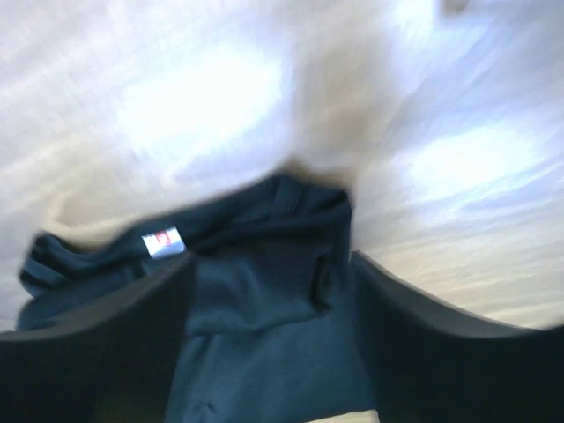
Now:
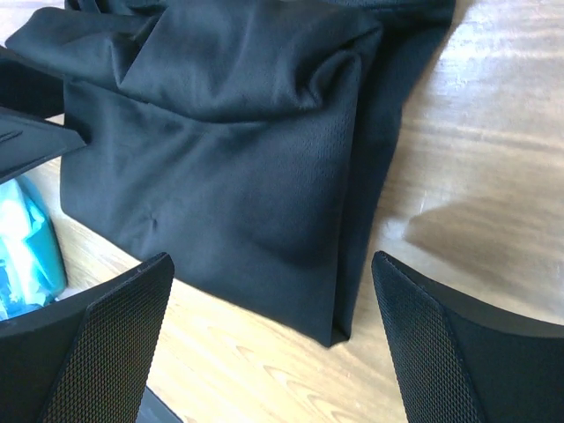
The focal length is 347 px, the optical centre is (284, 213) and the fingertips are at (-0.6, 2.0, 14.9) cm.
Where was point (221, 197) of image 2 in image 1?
[268, 365]
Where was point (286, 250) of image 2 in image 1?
[335, 374]
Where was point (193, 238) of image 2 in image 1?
[255, 400]
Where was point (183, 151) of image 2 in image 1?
[205, 345]
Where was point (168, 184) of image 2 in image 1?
[206, 374]
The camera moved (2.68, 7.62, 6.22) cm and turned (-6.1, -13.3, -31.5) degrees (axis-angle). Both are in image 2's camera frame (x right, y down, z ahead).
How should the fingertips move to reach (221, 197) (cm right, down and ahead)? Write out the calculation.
In image 1: (268, 365)
Lens distortion: small
With the camera's turn undone = (268, 365) rotated by (6.1, 13.3, 31.5) degrees = (280, 315)
Parallax in y = 315 − 197 = 118 px
Pixels from centre = 315 − 213 = 102 px
Depth = (focal length × move down − pixels from centre × move ahead) / parallax = (347 × 7.62 − 102 × 6.22) / 118 = (2644.14 − 634.44) / 118 = 2009.7 / 118 = 17.0 cm
Right of the camera = (x − centre x) × depth / focal length = (221 − 284) × 17.0 / 347 = -3.1 cm
Down from the camera = (y − centre y) × depth / focal length = (197 − 213) × 17.0 / 347 = -0.8 cm
Offset = (right, down, depth) − fingertips = (-3.1, -0.8, 17.0) − (-0.6, 2.0, 14.9) = (-2.5, -2.8, 2.1) cm
Between the fingers? no
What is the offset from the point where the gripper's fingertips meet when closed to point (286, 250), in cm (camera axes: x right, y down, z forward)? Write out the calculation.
In image 1: (335, 374)
Lens distortion: small
With the camera's turn undone = (335, 374) rotated by (6.1, 13.3, 31.5) degrees = (330, 361)
Parallax in y = 361 − 250 = 111 px
Pixels from centre = 361 − 213 = 148 px
Depth = (focal length × move down − pixels from centre × move ahead) / parallax = (347 × 7.62 − 148 × 6.22) / 111 = (2644.14 − 920.56) / 111 = 1723.58 / 111 = 15.5 cm
Right of the camera = (x − centre x) × depth / focal length = (286 − 284) × 15.5 / 347 = 0.1 cm
Down from the camera = (y − centre y) × depth / focal length = (250 − 213) × 15.5 / 347 = 1.7 cm
Offset = (right, down, depth) − fingertips = (0.1, 1.7, 15.5) − (-0.6, 2.0, 14.9) = (0.7, -0.3, 0.6) cm
Between the fingers? maybe
